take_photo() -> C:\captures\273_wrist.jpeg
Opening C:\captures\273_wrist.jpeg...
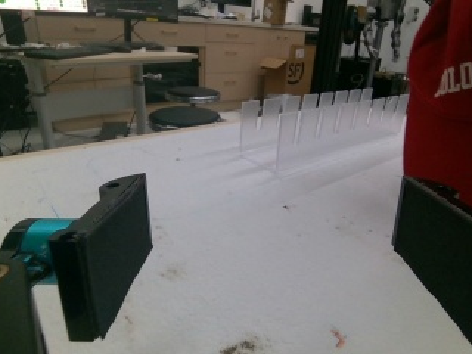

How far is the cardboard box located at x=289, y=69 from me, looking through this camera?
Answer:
The cardboard box located at x=289, y=69 sits about 10.1 ft away.
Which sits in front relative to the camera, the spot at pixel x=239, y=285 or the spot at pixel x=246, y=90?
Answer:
That's the spot at pixel x=239, y=285.
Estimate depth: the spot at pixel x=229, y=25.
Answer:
Looks like 9.2 ft.
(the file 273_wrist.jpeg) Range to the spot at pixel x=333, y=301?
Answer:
Looks like 0.6 ft.
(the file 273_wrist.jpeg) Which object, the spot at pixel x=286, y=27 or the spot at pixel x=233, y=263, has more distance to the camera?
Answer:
The spot at pixel x=286, y=27, I'd say.
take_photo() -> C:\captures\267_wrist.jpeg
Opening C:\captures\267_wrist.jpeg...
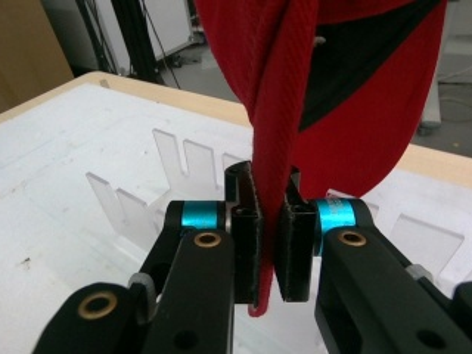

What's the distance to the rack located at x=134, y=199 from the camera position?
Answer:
Depth: 0.6 ft.
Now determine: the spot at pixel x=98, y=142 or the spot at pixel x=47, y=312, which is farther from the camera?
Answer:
Farther: the spot at pixel x=98, y=142
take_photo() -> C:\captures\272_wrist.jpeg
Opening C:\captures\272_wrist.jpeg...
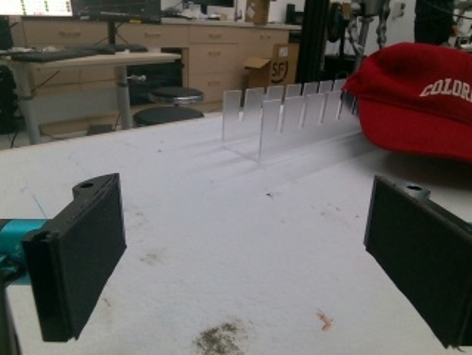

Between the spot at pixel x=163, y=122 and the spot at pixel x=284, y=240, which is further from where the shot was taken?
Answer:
It's the spot at pixel x=163, y=122.
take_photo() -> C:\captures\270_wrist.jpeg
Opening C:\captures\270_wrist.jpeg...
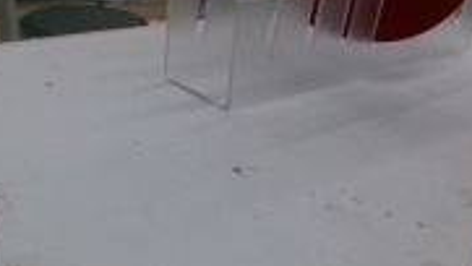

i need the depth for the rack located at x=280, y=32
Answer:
I'd say 1.2 ft.
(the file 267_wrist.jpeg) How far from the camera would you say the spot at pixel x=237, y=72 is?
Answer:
Estimated at 0.3 ft.
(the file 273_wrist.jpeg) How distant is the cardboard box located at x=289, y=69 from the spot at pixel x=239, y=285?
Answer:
It comes to 10.2 ft.
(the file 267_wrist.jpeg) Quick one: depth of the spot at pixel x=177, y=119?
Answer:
Maybe 1.3 ft.
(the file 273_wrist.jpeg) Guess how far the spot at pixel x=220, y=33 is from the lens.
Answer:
I'd say 9.2 ft.
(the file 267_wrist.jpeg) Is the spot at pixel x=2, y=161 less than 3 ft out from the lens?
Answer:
Yes.
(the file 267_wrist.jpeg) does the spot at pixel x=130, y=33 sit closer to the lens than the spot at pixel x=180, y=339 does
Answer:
No.
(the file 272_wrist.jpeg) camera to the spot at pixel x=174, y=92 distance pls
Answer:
Looks like 6.0 ft.
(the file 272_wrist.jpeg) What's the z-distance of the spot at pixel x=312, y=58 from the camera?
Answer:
Roughly 6.4 ft from the viewpoint.
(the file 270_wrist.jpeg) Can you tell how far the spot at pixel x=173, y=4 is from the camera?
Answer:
About 1.3 ft.
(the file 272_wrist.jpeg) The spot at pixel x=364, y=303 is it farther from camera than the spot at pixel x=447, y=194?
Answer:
No.
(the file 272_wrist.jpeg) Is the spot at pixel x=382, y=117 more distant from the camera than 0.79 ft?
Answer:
Yes.
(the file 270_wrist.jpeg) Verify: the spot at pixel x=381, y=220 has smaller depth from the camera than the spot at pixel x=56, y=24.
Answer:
Yes.
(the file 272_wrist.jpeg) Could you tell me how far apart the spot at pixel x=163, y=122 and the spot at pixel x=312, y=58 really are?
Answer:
About 3.6 ft, straight-line.
